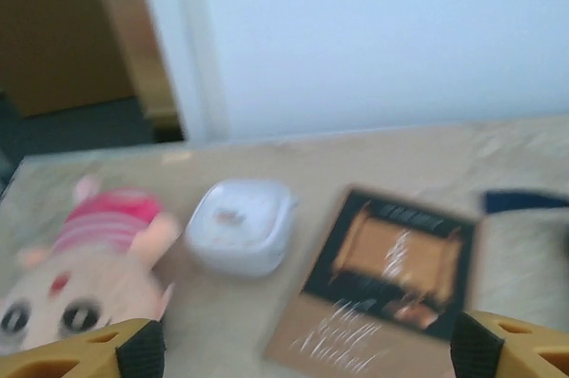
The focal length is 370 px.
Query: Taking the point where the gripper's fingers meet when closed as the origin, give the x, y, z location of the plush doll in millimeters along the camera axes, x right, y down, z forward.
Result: (-152, 15, 165)
